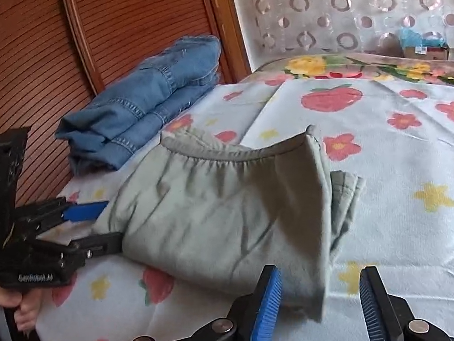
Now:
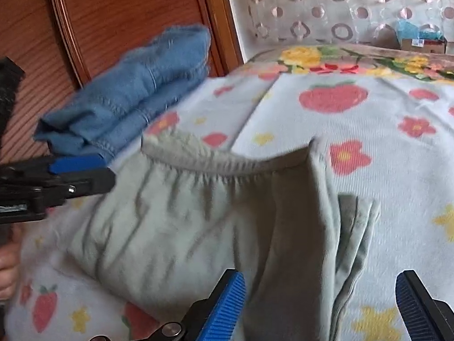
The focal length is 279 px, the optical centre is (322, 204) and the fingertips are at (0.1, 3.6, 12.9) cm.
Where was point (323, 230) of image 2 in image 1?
[319, 199]
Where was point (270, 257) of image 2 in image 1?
[272, 221]
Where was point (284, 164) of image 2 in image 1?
[285, 148]
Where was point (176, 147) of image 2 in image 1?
[192, 141]
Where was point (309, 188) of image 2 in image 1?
[305, 164]
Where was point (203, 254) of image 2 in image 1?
[216, 220]
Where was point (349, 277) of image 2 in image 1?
[338, 238]
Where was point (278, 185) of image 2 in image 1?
[280, 164]
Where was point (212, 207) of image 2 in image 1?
[224, 186]
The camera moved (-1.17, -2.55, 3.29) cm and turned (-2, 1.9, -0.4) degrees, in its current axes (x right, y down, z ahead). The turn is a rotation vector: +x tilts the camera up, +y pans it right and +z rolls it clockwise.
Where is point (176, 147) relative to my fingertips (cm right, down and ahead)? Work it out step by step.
Match in image 1: (192, 141)
Lens distortion: too large to triangulate
Estimated depth ≈ 20.8 cm
Right of the camera ≈ -12.2 cm
Down from the camera ≈ -4.8 cm
Offset = (right, down, depth) - fingertips = (-12.2, -4.8, 20.8) - (0.1, 3.6, 12.9) = (-12.3, -8.4, 7.9) cm
Between the fingers? no
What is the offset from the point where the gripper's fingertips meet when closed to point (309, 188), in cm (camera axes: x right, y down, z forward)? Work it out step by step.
Match in image 1: (305, 164)
Lens distortion: small
Without the rotation = (305, 164) rotated by (2, -1.9, 0.4) degrees = (296, 154)
Parallax in y = 154 - 188 = -34 px
Pixels from centre = 154 - 204 = -50 px
Depth = (focal length * move down - pixels from centre * move ahead) / parallax = (279 * (-2.55) - (-50) * 3.29) / (-34) = (-711.45 - (-164.5)) / (-34) = -546.95 / (-34) = 16.1 cm
Right of the camera = (x - centre x) * depth / focal length = (309 - 322) * 16.1 / 279 = -0.8 cm
Down from the camera = (y - centre y) * depth / focal length = (188 - 204) * 16.1 / 279 = -0.9 cm
Offset = (right, down, depth) - fingertips = (-0.8, -0.9, 16.1) - (0.1, 3.6, 12.9) = (-0.9, -4.5, 3.2) cm
Between the fingers? no
